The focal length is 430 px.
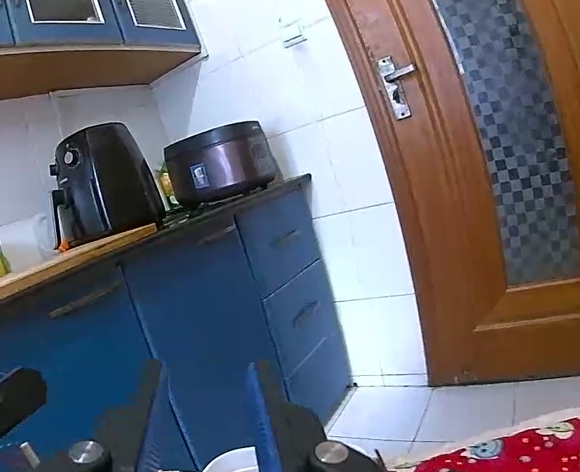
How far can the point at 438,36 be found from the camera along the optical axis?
1.071m

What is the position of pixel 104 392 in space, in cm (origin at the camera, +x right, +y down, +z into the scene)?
(-32.1, 27.7, 67.0)

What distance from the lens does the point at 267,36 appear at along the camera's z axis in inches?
51.88

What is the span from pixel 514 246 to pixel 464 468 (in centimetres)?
99.7

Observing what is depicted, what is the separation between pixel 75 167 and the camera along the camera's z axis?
93.8 centimetres

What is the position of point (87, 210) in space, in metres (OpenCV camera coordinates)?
(-0.479, -0.067, 0.946)

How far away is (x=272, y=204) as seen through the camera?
1.235 metres

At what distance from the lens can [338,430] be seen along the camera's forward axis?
1310mm

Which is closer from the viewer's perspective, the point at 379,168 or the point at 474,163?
the point at 474,163

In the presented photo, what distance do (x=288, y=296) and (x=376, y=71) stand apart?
2.311 feet

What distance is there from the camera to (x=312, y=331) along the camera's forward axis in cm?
132.5

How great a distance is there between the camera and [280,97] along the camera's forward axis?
1372mm

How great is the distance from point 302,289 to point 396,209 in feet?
1.246

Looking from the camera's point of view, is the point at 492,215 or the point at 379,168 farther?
the point at 379,168

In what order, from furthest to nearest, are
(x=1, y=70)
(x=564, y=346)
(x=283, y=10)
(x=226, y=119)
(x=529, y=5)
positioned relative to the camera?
(x=226, y=119) > (x=283, y=10) > (x=564, y=346) > (x=529, y=5) > (x=1, y=70)

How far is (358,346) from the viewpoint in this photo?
1502 millimetres

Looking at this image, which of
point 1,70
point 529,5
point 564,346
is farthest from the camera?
point 564,346

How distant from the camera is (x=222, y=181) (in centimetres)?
119.6

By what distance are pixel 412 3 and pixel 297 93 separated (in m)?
0.480

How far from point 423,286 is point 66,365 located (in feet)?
3.415

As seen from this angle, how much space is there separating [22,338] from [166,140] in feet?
3.929

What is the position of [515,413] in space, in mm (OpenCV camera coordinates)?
(709, 506, 1093)
